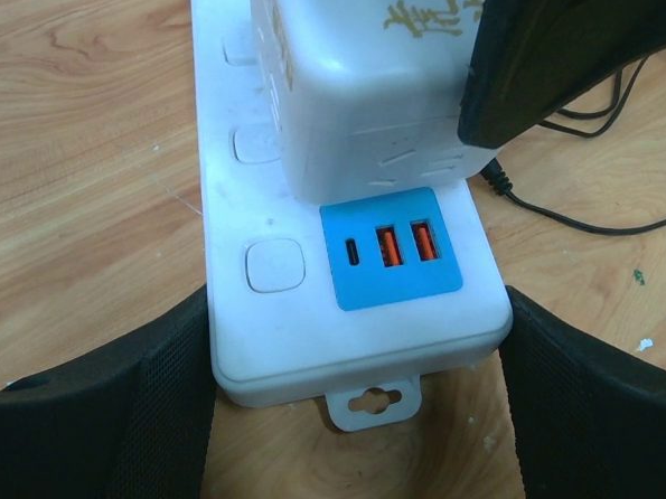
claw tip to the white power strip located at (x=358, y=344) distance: 3.3 centimetres
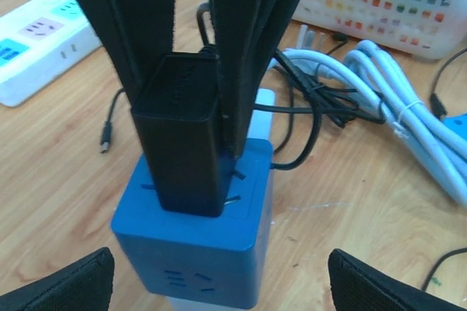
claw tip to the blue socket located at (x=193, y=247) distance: 1.5 centimetres
